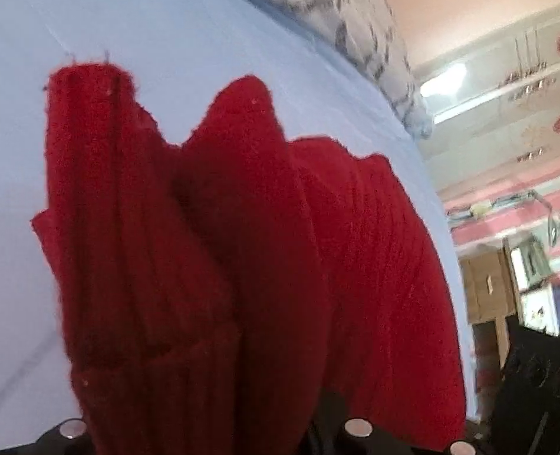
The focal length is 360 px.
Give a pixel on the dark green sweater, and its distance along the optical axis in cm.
I can't answer that: there isn't a dark green sweater in the photo.

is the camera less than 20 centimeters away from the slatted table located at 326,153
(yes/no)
I can't spot any slatted table.

